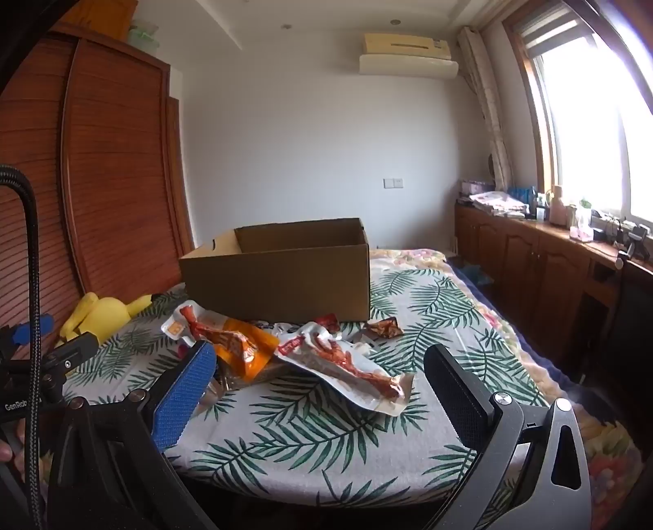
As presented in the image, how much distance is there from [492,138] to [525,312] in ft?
4.464

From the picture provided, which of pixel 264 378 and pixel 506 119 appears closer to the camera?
pixel 264 378

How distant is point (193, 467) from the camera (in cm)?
15.3

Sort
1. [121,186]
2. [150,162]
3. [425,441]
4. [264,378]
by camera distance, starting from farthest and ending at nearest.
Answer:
[150,162] > [121,186] > [264,378] > [425,441]

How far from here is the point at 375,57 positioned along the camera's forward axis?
141.3 centimetres

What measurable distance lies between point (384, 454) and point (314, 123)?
2227 millimetres

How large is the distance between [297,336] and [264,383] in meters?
0.073

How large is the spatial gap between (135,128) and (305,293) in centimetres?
124.0

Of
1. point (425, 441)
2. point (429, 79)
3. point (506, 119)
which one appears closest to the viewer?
point (425, 441)

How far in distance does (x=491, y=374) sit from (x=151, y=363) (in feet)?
1.513

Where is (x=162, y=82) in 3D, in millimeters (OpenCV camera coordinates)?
(-917, -1097, 936)

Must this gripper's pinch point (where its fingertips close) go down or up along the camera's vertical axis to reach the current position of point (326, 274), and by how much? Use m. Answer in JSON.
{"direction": "up", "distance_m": 0.030}

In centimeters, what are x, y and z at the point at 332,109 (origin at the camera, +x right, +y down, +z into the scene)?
(10.8, -137.2, 183.5)

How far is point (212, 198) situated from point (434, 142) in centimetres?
211.9

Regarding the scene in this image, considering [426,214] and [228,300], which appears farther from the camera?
[426,214]

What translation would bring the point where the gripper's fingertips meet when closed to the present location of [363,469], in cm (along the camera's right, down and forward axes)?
(3.5, 12.7, 2.7)

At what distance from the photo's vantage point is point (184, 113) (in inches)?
73.78

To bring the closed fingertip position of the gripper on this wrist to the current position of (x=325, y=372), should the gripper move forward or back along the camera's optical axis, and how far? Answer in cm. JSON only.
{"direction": "forward", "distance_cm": 12.6}

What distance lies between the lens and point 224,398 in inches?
9.62

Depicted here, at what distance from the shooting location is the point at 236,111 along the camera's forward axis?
187.0 cm

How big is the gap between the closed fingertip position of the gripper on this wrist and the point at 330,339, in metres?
0.187

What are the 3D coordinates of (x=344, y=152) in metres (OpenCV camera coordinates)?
(0.208, -0.998, 1.970)

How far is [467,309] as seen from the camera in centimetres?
36.3

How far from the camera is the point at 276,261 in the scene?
1.151 feet

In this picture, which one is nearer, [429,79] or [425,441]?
[425,441]

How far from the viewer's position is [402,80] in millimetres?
1674

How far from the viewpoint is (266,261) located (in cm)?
35.1
